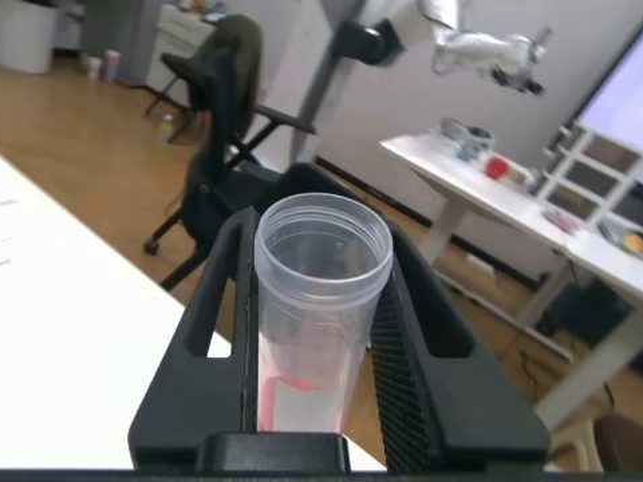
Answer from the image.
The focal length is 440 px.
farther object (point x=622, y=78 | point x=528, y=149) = Point x=528, y=149
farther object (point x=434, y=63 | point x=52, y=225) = Point x=434, y=63
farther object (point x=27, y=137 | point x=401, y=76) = Point x=401, y=76
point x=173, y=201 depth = 196 cm
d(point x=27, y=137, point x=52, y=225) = 189 cm
